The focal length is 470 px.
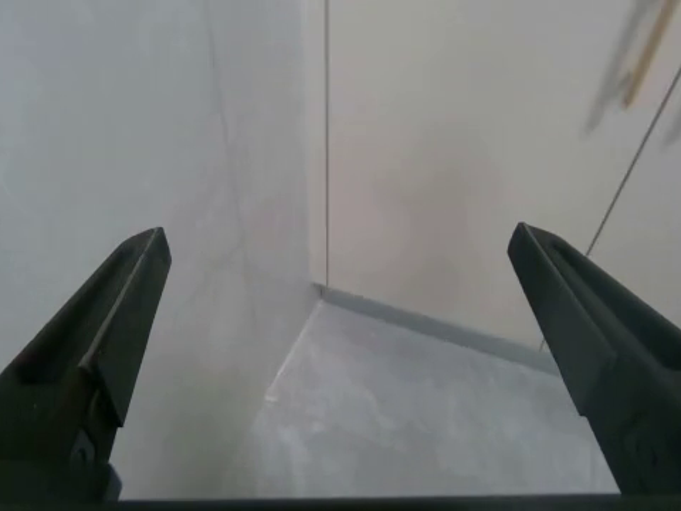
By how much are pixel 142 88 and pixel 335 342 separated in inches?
26.14

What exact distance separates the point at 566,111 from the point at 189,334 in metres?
0.515

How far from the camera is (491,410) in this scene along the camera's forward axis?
85.4cm

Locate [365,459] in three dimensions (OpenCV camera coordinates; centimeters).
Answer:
(4.0, 33.8, 77.1)

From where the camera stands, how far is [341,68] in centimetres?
62.0

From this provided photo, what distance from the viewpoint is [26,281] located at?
12.36 inches

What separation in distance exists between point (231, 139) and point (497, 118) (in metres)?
0.331

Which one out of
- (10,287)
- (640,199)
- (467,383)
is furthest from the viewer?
(467,383)

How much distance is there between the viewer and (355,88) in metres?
0.631

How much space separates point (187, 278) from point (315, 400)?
429 mm

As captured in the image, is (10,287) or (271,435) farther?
(271,435)

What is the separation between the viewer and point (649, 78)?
51.7 cm

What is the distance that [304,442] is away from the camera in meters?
0.785

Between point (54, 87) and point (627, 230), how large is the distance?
66.8 cm

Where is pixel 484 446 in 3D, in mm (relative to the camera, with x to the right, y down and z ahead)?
(244, 325, 802)

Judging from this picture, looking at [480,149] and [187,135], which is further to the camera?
[480,149]

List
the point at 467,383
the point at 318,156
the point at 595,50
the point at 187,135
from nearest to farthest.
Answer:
the point at 187,135, the point at 595,50, the point at 318,156, the point at 467,383

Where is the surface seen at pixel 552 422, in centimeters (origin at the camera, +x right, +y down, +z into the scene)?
(37.5, 29.6, 84.3)

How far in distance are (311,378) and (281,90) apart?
52.6cm

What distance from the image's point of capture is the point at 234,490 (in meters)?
0.718

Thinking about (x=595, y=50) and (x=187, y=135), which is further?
(x=595, y=50)

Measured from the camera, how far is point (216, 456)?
0.690 m

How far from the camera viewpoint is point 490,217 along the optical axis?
2.269 feet
